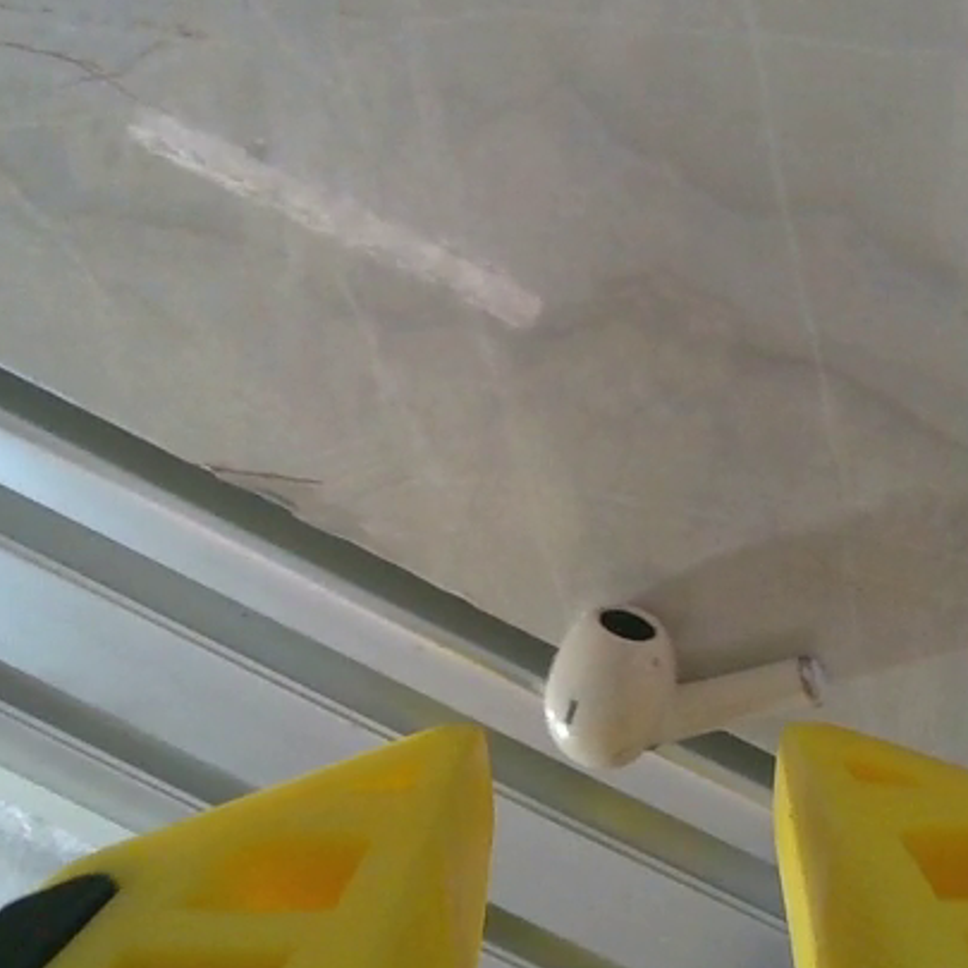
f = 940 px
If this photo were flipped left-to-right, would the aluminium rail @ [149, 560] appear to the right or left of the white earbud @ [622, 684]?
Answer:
right
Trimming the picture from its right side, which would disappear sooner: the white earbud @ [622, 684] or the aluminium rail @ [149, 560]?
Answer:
the white earbud
